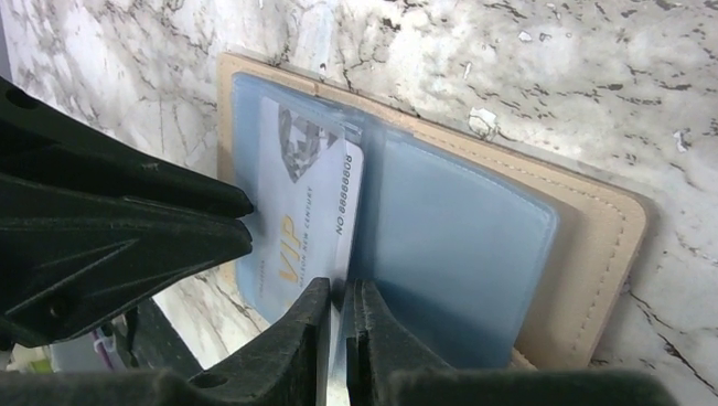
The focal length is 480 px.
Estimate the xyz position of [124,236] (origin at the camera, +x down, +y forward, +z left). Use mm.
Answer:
(11, 154, 76)

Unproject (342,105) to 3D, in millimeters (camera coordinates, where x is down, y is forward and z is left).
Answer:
(-30, 150, 5)

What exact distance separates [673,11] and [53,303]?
19.3 cm

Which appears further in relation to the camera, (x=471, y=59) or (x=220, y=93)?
(x=220, y=93)

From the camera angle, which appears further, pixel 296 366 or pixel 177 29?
pixel 177 29

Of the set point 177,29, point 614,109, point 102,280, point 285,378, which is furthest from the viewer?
point 177,29

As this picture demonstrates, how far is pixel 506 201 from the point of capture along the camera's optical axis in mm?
106

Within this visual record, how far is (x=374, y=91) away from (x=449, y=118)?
2.8cm

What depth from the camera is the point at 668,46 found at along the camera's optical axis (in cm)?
8.6

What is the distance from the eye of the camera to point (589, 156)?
0.10 m

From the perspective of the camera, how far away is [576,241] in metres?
0.10

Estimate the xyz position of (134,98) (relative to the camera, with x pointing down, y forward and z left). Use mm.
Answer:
(-60, 281, 131)

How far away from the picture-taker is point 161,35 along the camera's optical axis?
23.7cm

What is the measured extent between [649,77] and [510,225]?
0.127ft

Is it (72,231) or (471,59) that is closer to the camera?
(471,59)

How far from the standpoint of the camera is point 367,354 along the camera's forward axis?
0.09 m

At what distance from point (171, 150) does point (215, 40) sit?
0.08 m

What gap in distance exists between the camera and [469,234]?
0.11 m

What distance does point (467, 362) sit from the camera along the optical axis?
0.12m

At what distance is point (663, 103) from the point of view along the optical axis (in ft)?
0.29

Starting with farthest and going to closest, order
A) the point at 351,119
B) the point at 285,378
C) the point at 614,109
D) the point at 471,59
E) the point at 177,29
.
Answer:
the point at 177,29
the point at 351,119
the point at 471,59
the point at 614,109
the point at 285,378

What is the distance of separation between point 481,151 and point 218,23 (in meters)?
0.13

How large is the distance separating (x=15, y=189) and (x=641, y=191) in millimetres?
159
